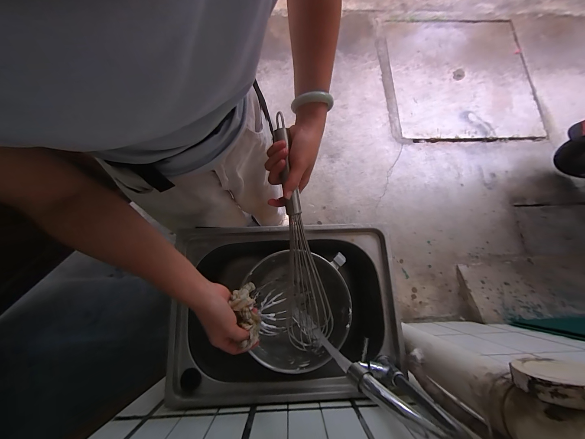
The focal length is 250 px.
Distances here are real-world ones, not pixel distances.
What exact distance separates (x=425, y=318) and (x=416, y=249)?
1.198 ft

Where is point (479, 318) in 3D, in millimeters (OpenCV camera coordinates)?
(929, 492, 1239)

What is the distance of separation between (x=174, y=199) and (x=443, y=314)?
1441 mm

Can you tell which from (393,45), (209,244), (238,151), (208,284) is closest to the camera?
(208,284)

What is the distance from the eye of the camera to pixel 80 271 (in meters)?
1.428

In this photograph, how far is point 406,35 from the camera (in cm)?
188.8

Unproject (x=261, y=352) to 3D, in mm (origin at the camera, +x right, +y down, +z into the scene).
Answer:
(-65, 285, 534)

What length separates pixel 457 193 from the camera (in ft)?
4.893

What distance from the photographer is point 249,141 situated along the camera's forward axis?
0.463 m

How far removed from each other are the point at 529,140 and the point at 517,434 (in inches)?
80.06

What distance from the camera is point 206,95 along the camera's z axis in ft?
0.823

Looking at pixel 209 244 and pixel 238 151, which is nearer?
pixel 238 151

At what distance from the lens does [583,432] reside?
22.1cm

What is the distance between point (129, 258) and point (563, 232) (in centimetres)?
213.0

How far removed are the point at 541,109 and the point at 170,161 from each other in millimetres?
2402

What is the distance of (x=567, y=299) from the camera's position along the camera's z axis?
1.281 metres

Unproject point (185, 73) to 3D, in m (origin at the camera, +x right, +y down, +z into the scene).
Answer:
(-0.092, -0.124, 0.213)

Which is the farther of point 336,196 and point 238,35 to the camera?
point 336,196

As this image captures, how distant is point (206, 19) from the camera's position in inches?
7.48

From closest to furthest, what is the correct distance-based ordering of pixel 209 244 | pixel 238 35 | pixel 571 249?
pixel 238 35 → pixel 209 244 → pixel 571 249

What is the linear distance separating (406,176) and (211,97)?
147.1cm

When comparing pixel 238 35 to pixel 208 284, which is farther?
pixel 208 284

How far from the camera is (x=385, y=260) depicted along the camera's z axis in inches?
22.17
